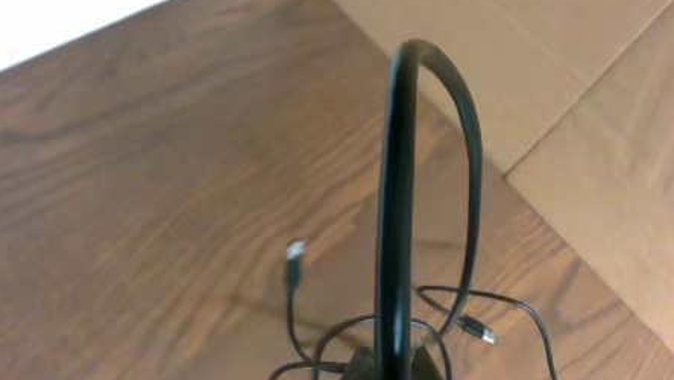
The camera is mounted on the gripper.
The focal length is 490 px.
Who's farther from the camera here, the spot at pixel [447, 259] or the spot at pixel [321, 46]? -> Given the spot at pixel [447, 259] and the spot at pixel [321, 46], the farther one from the lens is the spot at pixel [321, 46].
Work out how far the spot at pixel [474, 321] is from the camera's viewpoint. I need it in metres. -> In this image, the depth of the spot at pixel [474, 321] is roughly 0.479 meters.
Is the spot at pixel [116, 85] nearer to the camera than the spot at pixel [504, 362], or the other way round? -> Of the spot at pixel [504, 362] and the spot at pixel [116, 85], nearest the camera position is the spot at pixel [504, 362].
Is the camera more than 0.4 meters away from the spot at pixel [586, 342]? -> Yes
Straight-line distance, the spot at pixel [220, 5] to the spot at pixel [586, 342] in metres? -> Going straight from the spot at pixel [220, 5] to the spot at pixel [586, 342] covers 0.565 meters.
